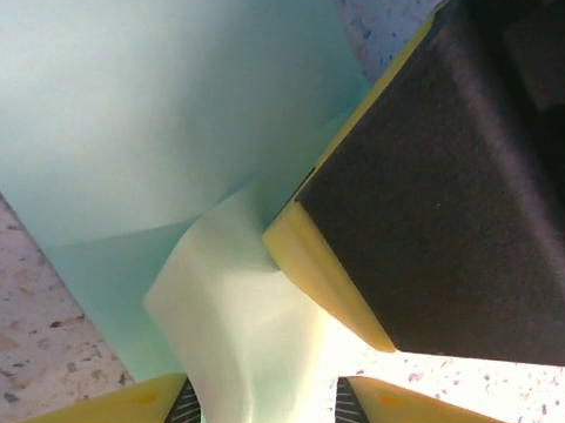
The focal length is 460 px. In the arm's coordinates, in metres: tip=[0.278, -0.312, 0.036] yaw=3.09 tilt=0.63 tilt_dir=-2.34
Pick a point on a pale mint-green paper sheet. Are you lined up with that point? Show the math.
Pale mint-green paper sheet: pixel (122, 85)
Where the gripper would land if it went straight down: (227, 364)
Gap right in the picture ~ -0.025 m
Gap up in the picture ~ 0.067 m
Picture right, in the arm's axes = (cos(yaw), sin(yaw)) = (cos(3.09), sin(3.09)) = (-0.999, 0.052)
Picture up, in the arm's axes = (-sin(yaw), cos(yaw)) = (-0.052, -0.999)
Move = gap right * picture right + gap up * picture up = -0.025 * (-0.999, 0.052) + 0.067 * (-0.052, -0.999) = (0.021, -0.068) m
New position = tip + move = (0.278, -0.312) + (0.021, -0.068) = (0.299, -0.380) m
Length of the move = sqrt(0.021**2 + (-0.068)**2) = 0.071 m
Lined up (within 0.02 m)? 0.071 >= 0.02, so no
